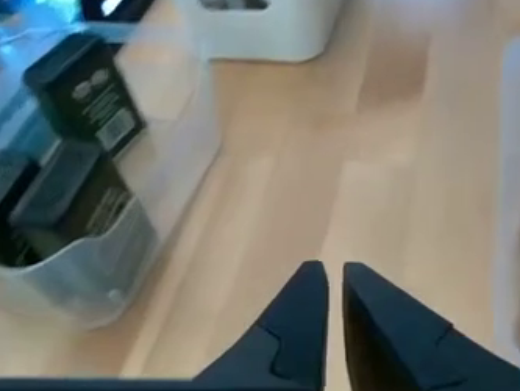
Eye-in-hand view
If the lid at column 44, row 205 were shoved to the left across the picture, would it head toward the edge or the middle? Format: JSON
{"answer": "the edge"}

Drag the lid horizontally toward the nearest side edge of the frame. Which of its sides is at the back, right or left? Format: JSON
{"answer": "right"}

